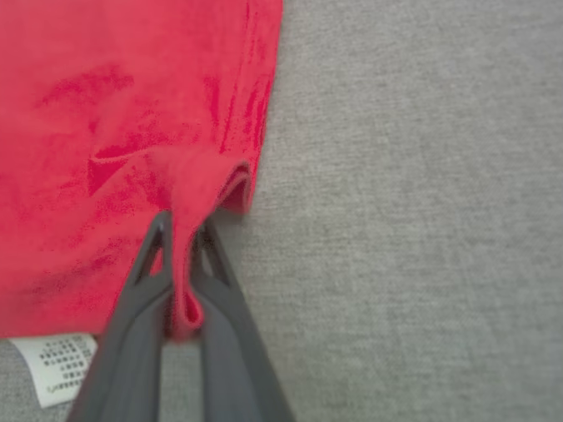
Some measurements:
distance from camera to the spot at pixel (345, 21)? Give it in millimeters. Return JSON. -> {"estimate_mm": 191}
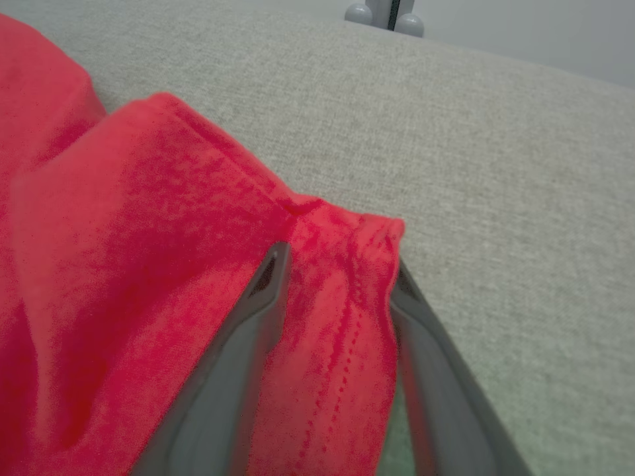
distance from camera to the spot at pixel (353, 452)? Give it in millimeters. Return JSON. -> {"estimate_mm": 74}
